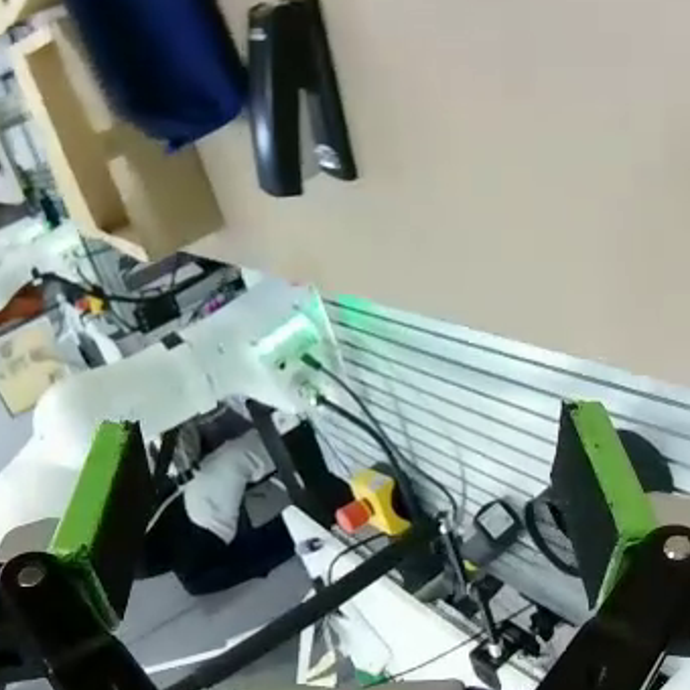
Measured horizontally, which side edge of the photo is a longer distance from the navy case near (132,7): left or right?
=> Right.
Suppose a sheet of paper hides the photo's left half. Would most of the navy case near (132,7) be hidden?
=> Yes.
